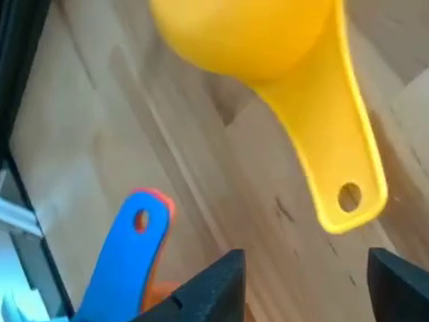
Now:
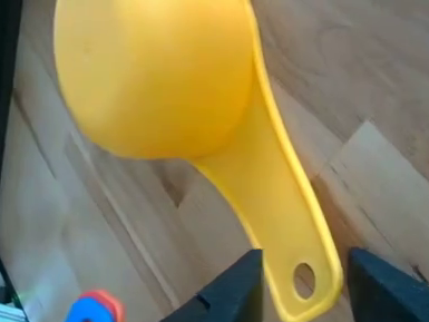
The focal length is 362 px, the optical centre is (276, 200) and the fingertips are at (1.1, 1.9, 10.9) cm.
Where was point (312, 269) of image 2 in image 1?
[359, 188]
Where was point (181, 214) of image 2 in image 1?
[228, 133]
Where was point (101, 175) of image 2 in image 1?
[148, 89]
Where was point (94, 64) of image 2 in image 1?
out of view
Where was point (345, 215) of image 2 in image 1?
[394, 148]
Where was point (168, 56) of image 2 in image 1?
out of view
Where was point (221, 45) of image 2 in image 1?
out of view
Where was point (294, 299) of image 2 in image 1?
[338, 212]
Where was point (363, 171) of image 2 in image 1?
[418, 111]
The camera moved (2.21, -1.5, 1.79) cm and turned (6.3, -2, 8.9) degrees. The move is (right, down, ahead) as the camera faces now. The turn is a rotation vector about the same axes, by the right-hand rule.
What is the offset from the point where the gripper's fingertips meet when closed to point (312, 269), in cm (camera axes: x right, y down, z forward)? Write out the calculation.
In image 1: (359, 188)
Lens distortion: small
With the camera's turn undone = (359, 188) rotated by (-6.3, 2, -8.9) degrees = (373, 214)
Disparity in x = 373 − 312 = 61 px
Pixels from centre = 373 − 276 = 97 px
Depth = (focal length × move right − pixels from centre × move ahead) ÷ disparity = (362 × 2.21 − 97 × 1.79) ÷ 61 = (800.02 − 173.63) ÷ 61 = 626.39 ÷ 61 = 10.3 cm
Right of the camera = (x − centre x) × depth ÷ focal length = (312 − 276) × 10.3 ÷ 362 = 1.0 cm
Down from the camera = (y − centre y) × depth ÷ focal length = (269 − 200) × 10.3 ÷ 362 = 2.0 cm
From the fingertips = (right, down, depth) − fingertips = (1.0, 2.0, 10.3) − (1.1, 1.9, 10.9) = (-0.1, 0.1, -0.6) cm
Would the fingertips close on that exact spot? yes
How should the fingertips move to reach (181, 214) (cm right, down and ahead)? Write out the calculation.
In image 1: (228, 133)
Lens distortion: small
With the camera's turn undone = (228, 133) rotated by (-6.3, 2, -8.9) degrees = (235, 181)
Disparity in x = 235 − 181 = 54 px
Pixels from centre = 235 − 276 = -41 px
Depth = (focal length × move right − pixels from centre × move ahead) ÷ disparity = (362 × 2.21 − (-41) × 1.79) ÷ 54 = (800.02 − (-73.39)) ÷ 54 = 873.41 ÷ 54 = 16.2 cm
Right of the camera = (x − centre x) × depth ÷ focal length = (181 − 276) × 16.2 ÷ 362 = -4.3 cm
Down from the camera = (y − centre y) × depth ÷ focal length = (214 − 200) × 16.2 ÷ 362 = 0.6 cm
From the fingertips = (right, down, depth) − fingertips = (-4.3, 0.6, 16.2) − (1.1, 1.9, 10.9) = (-5.4, -1.3, 5.3) cm
Would the fingertips close on that exact spot? no
